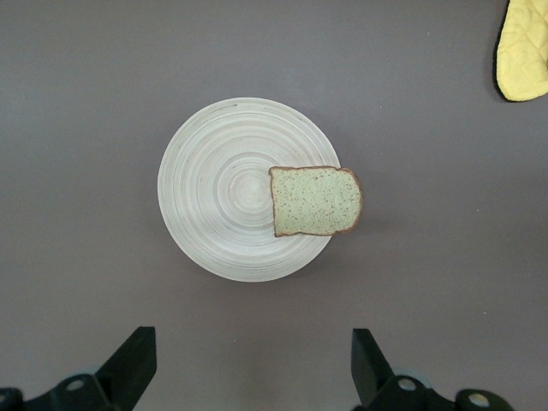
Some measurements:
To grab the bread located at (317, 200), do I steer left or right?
right
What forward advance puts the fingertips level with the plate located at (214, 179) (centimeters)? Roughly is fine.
around 40 cm
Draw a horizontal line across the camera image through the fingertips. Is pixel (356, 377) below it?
yes
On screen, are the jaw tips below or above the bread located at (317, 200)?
below
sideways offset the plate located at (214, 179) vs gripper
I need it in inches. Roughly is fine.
4 in to the left
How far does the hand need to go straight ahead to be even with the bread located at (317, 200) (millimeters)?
around 360 mm
